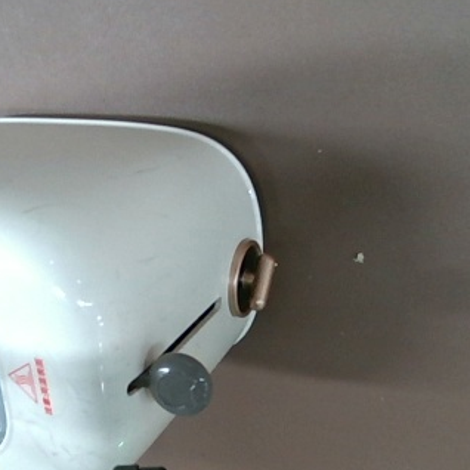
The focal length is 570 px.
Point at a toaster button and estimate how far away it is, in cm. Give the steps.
Pixel: (179, 383)
Edges: (145, 368), (210, 398)
Size in the image = √((210 - 145)² + (398 - 368)²) = 72 px
True size ≈ 2.6 cm
Depth = focal length × true size / size in the image = 570 × 2.6 / 72 = 20.6 cm
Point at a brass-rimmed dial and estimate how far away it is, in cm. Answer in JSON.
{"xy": [250, 278], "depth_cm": 28.5}
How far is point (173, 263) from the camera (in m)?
0.22
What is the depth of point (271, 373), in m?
0.35
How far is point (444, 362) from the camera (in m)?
0.30
